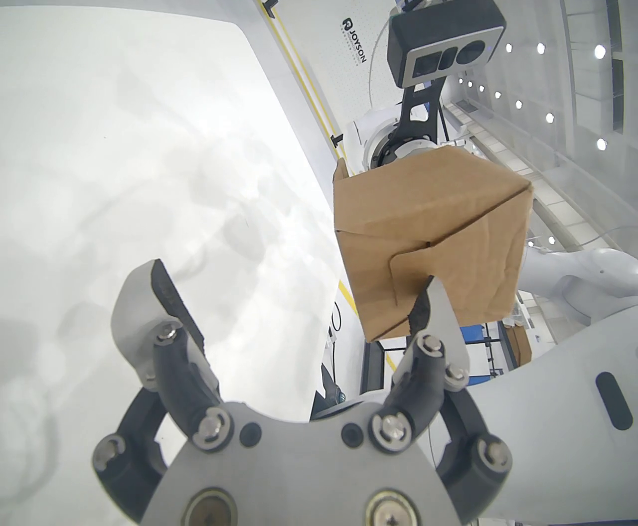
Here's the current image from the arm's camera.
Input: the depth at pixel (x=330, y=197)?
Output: Around 2379 millimetres.
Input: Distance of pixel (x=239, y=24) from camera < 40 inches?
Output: nope
